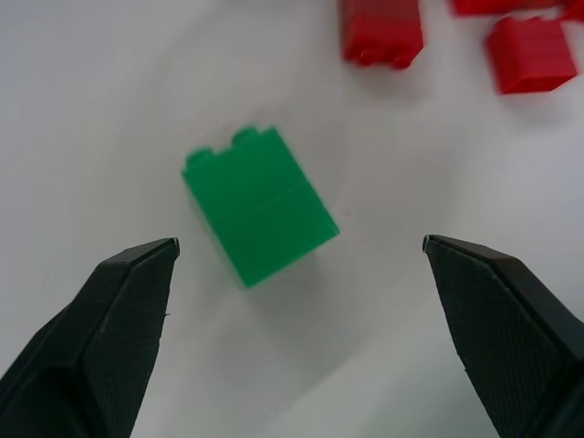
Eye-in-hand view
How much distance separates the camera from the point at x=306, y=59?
Somewhere near 15.7cm.
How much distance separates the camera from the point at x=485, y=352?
Somewhere near 7.4cm.
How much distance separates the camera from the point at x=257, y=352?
Somewhere near 12.8cm.
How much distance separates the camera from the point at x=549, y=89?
Somewhere near 17.5cm.
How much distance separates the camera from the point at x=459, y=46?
Somewhere near 17.3cm.
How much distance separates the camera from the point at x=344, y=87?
Somewhere near 15.8cm.
